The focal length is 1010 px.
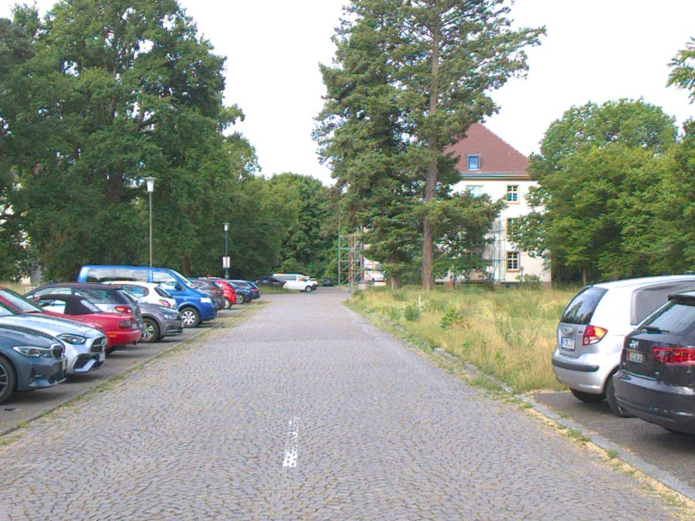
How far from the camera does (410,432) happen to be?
1025cm

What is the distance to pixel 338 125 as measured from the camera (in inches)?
3147

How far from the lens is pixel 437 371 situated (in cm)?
1725

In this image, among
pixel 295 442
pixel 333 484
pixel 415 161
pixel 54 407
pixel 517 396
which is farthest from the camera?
pixel 415 161

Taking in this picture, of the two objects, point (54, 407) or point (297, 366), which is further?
point (297, 366)

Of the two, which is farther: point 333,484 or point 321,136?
point 321,136

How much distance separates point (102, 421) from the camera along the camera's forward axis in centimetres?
1122

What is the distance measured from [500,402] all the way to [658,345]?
4058 mm

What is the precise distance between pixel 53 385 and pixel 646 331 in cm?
775

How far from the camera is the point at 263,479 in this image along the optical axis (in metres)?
7.83

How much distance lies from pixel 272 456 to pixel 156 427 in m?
2.29

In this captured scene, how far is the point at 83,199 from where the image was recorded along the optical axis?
7191cm

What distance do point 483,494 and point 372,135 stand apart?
69370 mm

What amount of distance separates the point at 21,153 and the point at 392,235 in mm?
27815

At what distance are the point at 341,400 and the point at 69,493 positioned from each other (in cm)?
578

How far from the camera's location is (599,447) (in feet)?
32.5

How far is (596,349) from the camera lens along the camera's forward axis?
11.4 meters

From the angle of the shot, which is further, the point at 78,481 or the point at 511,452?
the point at 511,452

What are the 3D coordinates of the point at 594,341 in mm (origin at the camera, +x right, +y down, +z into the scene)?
(2771, 866, 11467)

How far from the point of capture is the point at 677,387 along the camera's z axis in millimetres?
8805

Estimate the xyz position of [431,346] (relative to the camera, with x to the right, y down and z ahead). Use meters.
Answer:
(1.90, 1.84, 22.95)

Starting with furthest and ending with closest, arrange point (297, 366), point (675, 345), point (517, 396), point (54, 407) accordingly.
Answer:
point (297, 366)
point (517, 396)
point (54, 407)
point (675, 345)

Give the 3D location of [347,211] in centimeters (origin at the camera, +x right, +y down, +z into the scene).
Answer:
(-1, -346, 7558)
